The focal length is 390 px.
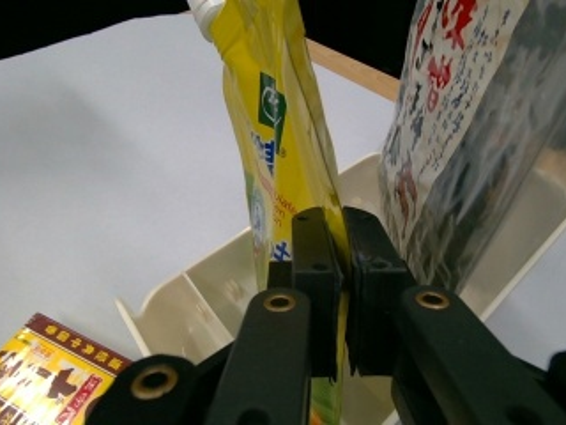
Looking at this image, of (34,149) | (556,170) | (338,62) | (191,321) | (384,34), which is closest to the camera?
(556,170)

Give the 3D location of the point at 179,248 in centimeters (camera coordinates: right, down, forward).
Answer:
(-8.5, 3.0, 32.0)

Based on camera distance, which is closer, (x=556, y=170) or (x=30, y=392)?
(x=556, y=170)

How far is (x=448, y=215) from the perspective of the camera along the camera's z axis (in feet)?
0.469

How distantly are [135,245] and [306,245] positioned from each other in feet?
0.893

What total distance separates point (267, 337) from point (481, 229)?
3.78 inches

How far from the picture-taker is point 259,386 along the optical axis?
0.165 ft

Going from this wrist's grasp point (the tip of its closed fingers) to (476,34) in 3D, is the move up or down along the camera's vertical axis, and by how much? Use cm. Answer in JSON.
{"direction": "up", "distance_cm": 6.9}

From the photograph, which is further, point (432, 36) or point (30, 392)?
point (30, 392)

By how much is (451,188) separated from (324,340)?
0.093 meters

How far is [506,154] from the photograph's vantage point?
0.372 feet

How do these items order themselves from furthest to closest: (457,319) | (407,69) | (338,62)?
1. (338,62)
2. (407,69)
3. (457,319)

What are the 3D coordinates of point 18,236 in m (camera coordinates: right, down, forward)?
(-0.227, 0.021, 0.338)

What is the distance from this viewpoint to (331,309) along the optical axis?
76 millimetres

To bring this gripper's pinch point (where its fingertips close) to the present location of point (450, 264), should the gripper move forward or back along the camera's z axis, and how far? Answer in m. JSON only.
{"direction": "forward", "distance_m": 0.032}

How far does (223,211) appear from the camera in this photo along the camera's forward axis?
0.346 meters

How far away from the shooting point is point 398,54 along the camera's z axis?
168.1 centimetres

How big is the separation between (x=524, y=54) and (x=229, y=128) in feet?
1.157

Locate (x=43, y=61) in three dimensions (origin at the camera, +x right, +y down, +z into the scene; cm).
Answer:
(-34.4, -21.8, 56.3)

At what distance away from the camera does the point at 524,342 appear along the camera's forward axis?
0.823 ft

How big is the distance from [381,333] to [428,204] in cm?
9.7

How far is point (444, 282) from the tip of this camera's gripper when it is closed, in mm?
67

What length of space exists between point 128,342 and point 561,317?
30.2 cm

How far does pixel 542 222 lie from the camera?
21.4 cm

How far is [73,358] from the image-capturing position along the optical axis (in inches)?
9.36

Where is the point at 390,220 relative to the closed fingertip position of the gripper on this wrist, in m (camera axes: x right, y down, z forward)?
(0.049, -0.002, 0.110)

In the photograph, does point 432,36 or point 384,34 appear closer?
point 432,36
